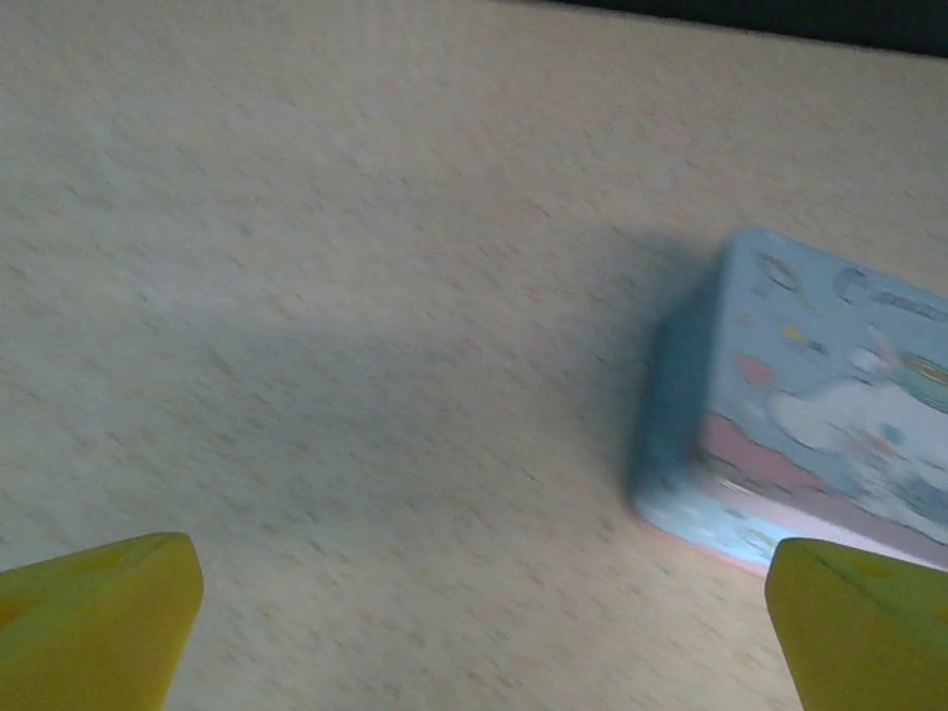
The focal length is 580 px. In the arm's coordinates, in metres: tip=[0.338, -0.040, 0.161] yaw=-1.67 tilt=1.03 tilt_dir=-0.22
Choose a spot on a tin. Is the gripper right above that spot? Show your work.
Tin: at (830, 430)
Going straight down, the gripper lands at: (407, 643)
Gap right in the image ≈ 0.144 m
Gap up in the image ≈ 0.068 m
Image right, in the arm's axes = (cos(yaw), sin(yaw)) = (cos(-1.67), sin(-1.67)) = (-0.099, -0.995)
Image up, in the arm's axes = (-sin(yaw), cos(yaw)) = (0.995, -0.099)
Move = gap right * image right + gap up * image up = 0.144 * (-0.099, -0.995) + 0.068 * (0.995, -0.099) = (0.053, -0.150) m
New position = tip + move = (0.338, -0.040) + (0.053, -0.150) = (0.391, -0.190) m
Distance to move = sqrt(0.053^2 + (-0.150)^2) = 0.159 m
Lined up (within 0.02 m)? 0.159 >= 0.02, so no
